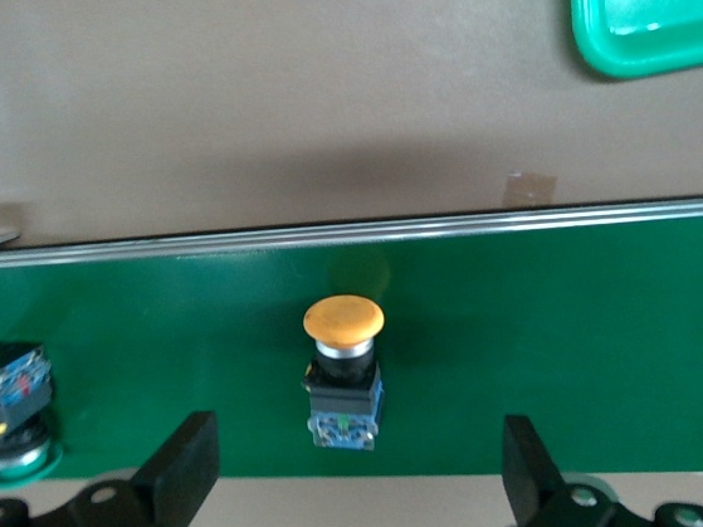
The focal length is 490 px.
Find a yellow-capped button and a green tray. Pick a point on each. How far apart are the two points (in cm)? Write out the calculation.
Yellow-capped button: at (341, 321), depth ~ 24.1 cm
Green tray: at (654, 9), depth ~ 25.7 cm
Offset across the image ~ 23.3 cm
Depth offset = 25.7 - 24.1 = 1.6 cm
Straight-line distance = sqrt(offset across the image**2 + depth offset**2) = sqrt(23.3**2 + 1.6**2) = 23.4 cm
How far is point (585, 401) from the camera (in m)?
0.261
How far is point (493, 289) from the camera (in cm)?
24.6
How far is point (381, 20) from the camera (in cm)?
27.3
